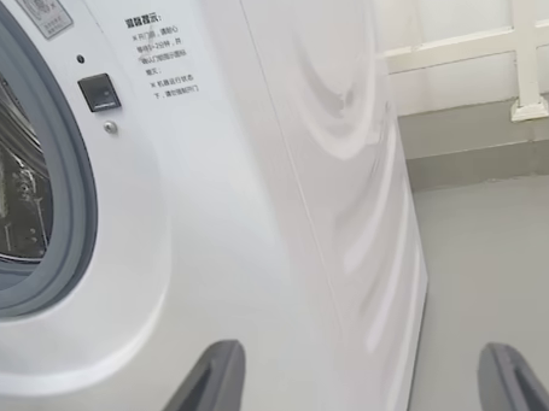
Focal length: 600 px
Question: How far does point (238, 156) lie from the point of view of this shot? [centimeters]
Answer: It's roughly 38.4 cm from the lens.

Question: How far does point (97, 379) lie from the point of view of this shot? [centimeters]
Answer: It's 53.6 cm away.

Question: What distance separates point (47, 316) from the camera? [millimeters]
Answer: The camera is 544 mm from point (47, 316).

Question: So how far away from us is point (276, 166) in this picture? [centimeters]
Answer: About 41.0 cm from the camera.

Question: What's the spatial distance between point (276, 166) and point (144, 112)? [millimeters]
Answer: Just about 88 mm.

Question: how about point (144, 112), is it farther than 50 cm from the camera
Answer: no

